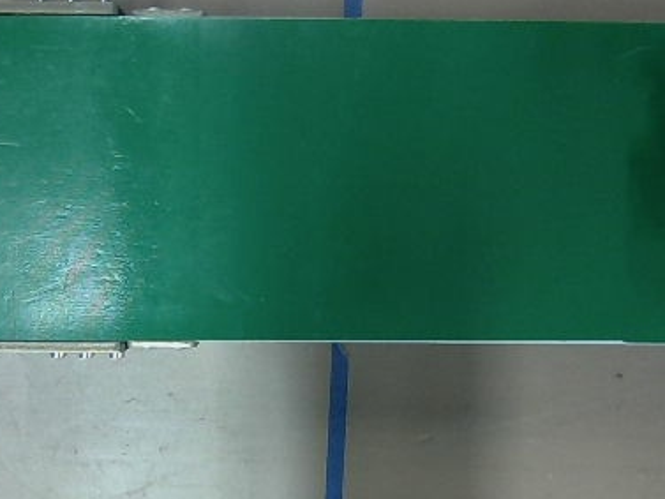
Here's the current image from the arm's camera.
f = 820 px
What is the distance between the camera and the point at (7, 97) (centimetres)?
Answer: 37.4cm, roughly.
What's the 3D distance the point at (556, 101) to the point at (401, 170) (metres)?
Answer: I'd say 0.078m.
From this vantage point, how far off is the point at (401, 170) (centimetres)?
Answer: It's about 38.9cm away.
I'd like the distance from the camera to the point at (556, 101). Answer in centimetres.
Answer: The depth is 39.2cm.
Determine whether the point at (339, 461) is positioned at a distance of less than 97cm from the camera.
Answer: yes
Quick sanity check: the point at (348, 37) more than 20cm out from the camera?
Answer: yes
